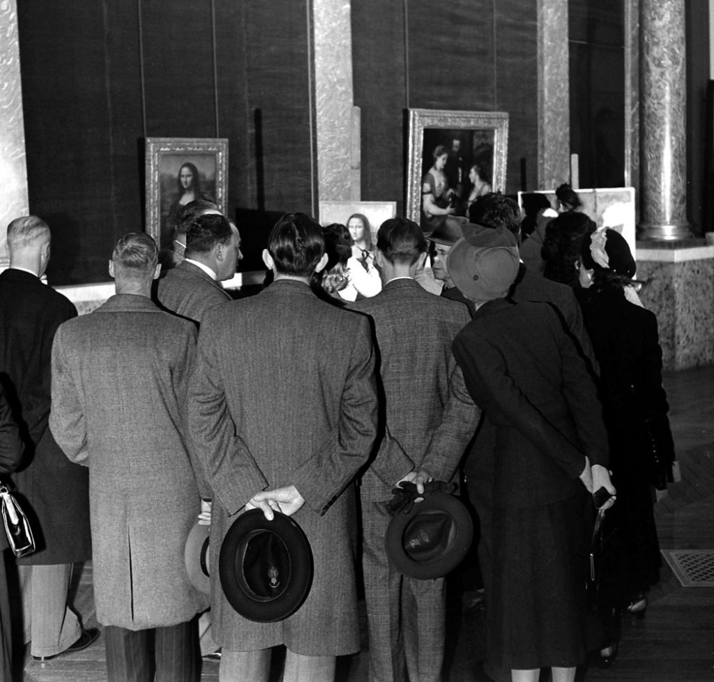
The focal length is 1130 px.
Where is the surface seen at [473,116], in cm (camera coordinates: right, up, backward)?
(115, 222, -1116)

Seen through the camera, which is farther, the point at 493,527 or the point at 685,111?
the point at 685,111

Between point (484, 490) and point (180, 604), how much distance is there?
1236 mm

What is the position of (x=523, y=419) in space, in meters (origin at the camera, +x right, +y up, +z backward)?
(0.56, -0.26, -3.79)

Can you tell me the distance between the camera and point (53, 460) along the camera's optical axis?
15.4ft

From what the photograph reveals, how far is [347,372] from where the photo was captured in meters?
3.68

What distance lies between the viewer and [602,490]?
3.91 metres

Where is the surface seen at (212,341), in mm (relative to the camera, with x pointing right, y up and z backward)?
(-471, -1, -3676)

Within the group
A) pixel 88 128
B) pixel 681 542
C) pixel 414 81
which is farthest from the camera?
pixel 414 81

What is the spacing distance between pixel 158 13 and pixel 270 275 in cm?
533

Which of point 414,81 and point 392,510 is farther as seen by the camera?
point 414,81

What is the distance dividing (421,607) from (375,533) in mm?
338

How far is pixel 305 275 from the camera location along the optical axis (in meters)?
3.75

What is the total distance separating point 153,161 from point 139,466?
4866 millimetres

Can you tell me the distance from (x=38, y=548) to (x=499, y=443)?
2.03 metres

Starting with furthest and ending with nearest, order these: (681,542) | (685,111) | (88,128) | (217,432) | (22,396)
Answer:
(685,111) → (88,128) → (681,542) → (22,396) → (217,432)

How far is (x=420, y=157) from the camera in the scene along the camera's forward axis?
10758 mm

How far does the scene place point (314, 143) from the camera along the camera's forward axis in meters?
9.99

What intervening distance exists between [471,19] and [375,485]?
854 centimetres

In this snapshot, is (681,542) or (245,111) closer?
(681,542)

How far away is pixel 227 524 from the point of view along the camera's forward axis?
375cm

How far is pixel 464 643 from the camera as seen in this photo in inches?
196

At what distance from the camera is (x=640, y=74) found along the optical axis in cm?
1259
